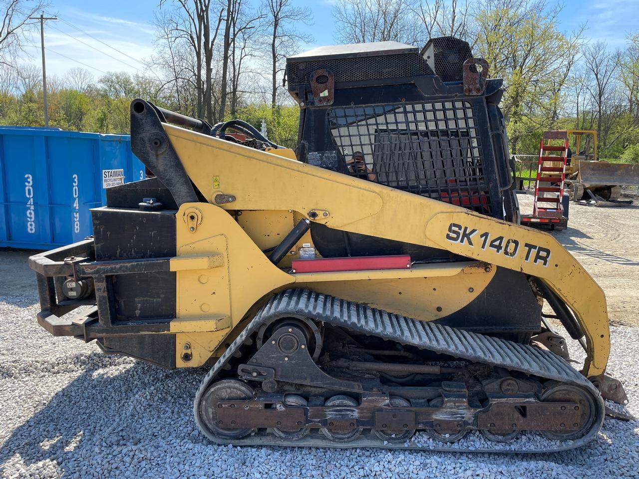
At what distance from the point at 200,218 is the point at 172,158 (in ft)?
1.40

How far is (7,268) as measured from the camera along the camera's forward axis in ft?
26.2

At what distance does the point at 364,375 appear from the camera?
3.09 m

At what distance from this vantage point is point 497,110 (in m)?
3.34

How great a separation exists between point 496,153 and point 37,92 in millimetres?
37718

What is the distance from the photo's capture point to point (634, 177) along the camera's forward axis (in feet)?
55.5

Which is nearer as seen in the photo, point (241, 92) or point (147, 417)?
point (147, 417)

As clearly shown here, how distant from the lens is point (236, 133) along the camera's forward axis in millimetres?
5230

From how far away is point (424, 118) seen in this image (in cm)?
329

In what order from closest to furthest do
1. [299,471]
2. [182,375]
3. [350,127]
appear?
[299,471] < [350,127] < [182,375]

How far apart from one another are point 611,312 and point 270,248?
4.90m

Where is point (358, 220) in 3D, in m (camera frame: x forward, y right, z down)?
(3.08, 0.25, -0.12)

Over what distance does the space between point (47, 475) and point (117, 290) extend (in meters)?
1.13

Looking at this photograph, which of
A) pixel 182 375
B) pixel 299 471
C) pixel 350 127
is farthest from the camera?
pixel 182 375

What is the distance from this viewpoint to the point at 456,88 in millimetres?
3229

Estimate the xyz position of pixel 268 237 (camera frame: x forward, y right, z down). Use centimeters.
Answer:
(327, -35, -2)

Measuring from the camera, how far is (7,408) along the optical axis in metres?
3.54

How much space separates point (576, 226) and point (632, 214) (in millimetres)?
3561

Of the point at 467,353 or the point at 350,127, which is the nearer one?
the point at 467,353

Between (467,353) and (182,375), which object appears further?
(182,375)

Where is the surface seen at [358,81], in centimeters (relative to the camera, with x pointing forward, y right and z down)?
(325, 26, -107)

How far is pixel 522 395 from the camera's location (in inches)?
116

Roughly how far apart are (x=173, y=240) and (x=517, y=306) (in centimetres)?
237
